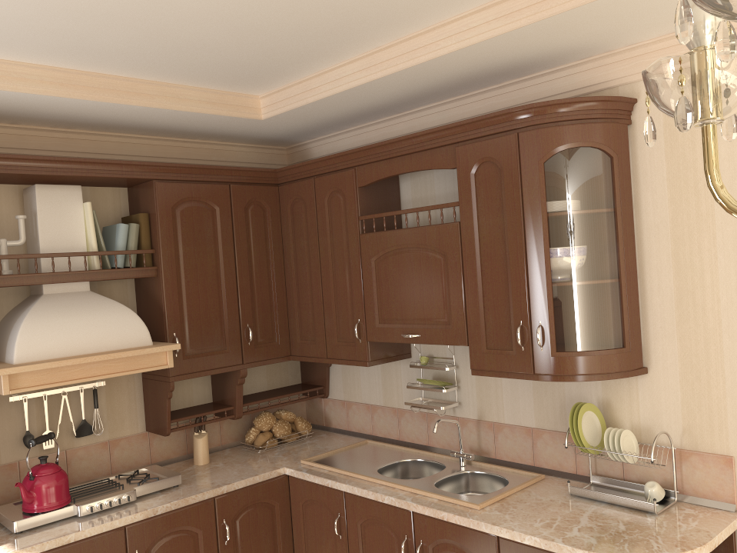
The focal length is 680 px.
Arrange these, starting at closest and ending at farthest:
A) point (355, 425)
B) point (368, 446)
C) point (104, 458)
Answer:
point (104, 458) < point (368, 446) < point (355, 425)

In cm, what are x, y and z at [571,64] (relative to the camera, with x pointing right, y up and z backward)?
(79, 82, -266)

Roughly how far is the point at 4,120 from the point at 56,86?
0.49 m

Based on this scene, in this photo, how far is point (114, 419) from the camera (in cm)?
330

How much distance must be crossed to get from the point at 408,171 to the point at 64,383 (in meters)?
1.67

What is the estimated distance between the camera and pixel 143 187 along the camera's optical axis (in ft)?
10.7

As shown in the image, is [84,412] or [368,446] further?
[368,446]

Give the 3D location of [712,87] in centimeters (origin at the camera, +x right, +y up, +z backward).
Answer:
(27, 15, -54)

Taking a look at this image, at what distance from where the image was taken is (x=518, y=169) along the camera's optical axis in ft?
8.40

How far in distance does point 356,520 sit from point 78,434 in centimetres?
136

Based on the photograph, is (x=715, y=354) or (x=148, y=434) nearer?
(x=715, y=354)

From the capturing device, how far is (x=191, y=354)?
3271 mm

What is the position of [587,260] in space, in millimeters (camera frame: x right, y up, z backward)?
(796, 59, -2480)

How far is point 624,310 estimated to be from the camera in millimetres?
2498

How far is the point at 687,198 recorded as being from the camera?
95.2 inches

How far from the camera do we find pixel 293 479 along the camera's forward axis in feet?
10.6

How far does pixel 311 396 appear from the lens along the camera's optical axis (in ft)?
12.7

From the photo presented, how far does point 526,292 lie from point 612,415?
2.01 feet

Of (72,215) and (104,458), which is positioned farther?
(104,458)

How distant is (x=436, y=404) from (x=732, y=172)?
1.68 metres

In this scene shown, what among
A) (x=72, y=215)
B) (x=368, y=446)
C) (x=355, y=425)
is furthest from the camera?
(x=355, y=425)

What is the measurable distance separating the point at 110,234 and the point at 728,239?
2.59 meters

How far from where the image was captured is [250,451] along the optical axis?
11.8 ft
